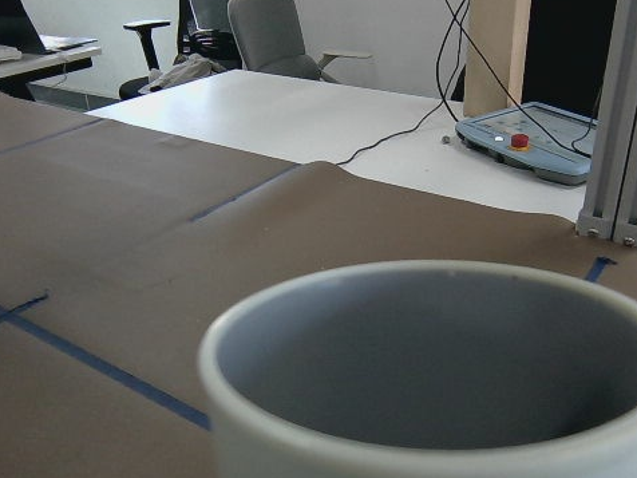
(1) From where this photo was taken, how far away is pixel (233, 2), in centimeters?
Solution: It's about 210.0 centimeters away.
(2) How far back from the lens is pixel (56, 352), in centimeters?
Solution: I'd say 49.3 centimeters.
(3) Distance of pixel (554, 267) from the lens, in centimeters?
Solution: It's roughly 55.1 centimeters from the lens.
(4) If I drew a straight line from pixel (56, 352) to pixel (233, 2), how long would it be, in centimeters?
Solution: Around 182.8 centimeters, point to point.
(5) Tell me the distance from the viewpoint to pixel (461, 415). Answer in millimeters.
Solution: 142 millimeters from the camera.
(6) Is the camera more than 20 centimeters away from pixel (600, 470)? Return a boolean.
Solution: False
